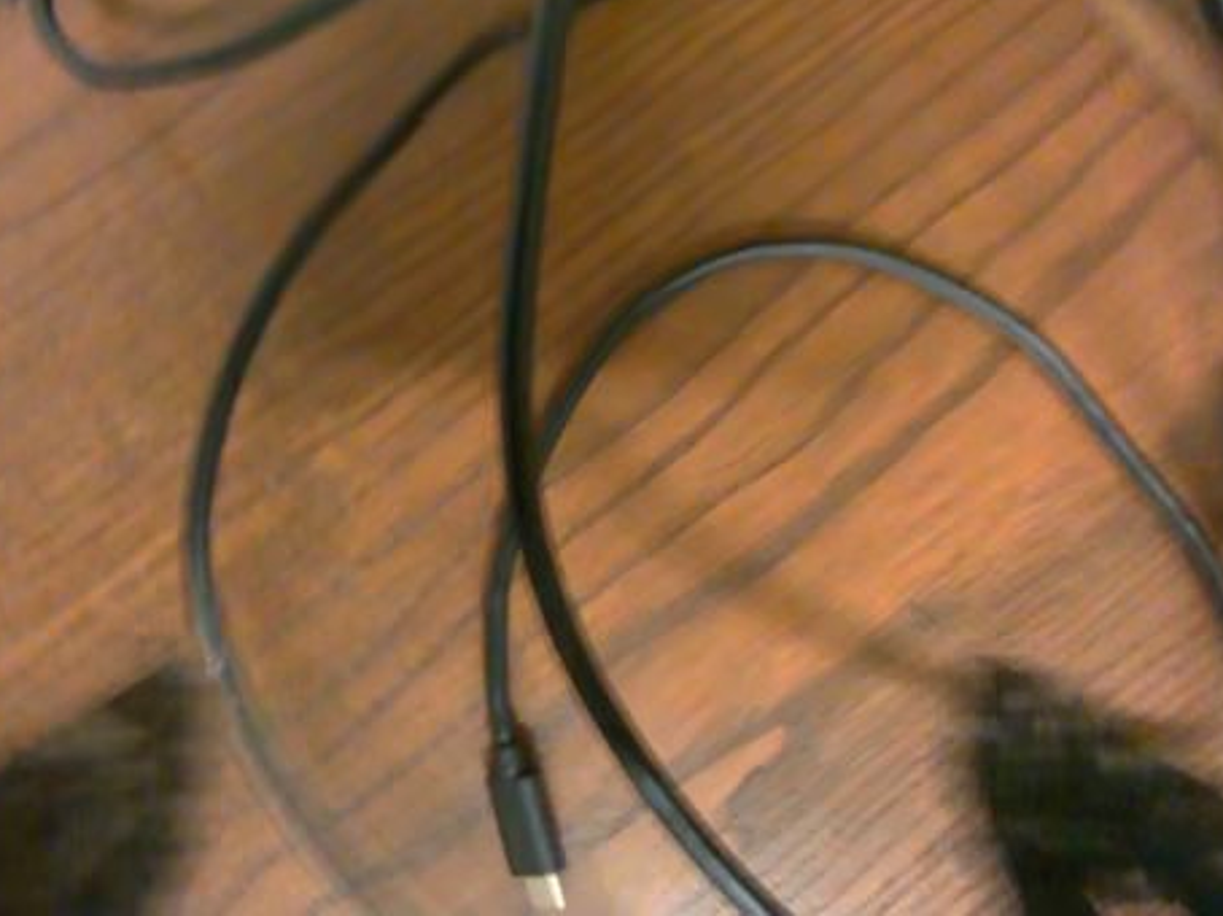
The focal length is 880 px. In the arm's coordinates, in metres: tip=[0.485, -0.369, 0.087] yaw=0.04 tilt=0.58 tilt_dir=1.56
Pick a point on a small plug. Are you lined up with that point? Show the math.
Small plug: at (515, 771)
Spot straight below the gripper: (545, 656)
Error right in the image ~ -0.005 m
Error up in the image ~ -0.023 m
Image right, in the arm's axes = (cos(yaw), sin(yaw)) = (cos(0.04), sin(0.04)) = (0.999, 0.040)
Image up, in the arm's axes = (-sin(yaw), cos(yaw)) = (-0.040, 0.999)
Move = error right * image right + error up * image up = -0.005 * (0.999, 0.040) + (-0.023) * (-0.040, 0.999) = (-0.004, -0.023) m
Target = tip + move = (0.485, -0.369) + (-0.004, -0.023) = (0.481, -0.392) m
Length of the move = sqrt((-0.004)**2 + (-0.023)**2) = 0.023 m
Lined up (within 0.02 m)? 0.023 >= 0.02, so no
